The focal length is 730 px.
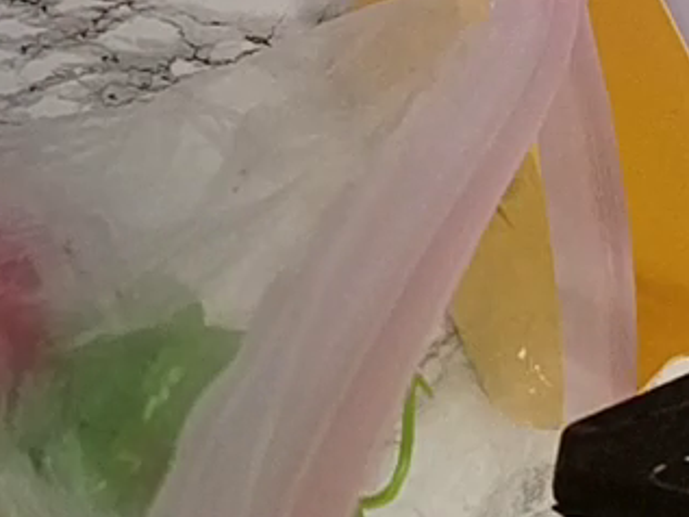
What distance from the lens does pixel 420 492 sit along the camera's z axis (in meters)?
0.395

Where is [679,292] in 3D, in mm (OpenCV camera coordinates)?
(242, 19, 495)

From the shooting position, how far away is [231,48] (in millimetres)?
388

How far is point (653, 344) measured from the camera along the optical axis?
1.587 feet

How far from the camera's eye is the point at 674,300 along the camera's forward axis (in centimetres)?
49.7

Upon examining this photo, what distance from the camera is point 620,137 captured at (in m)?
0.500

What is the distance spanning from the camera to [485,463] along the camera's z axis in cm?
42.5

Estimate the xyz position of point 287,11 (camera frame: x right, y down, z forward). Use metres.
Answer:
(-0.030, -0.145, 0.415)

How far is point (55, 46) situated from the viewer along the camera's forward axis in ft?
1.091

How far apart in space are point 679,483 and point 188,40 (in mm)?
341

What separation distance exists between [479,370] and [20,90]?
29.8 cm

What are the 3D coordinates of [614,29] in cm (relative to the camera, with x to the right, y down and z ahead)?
(18.7, -15.9, 47.0)

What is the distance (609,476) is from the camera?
93mm

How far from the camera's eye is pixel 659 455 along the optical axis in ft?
0.296
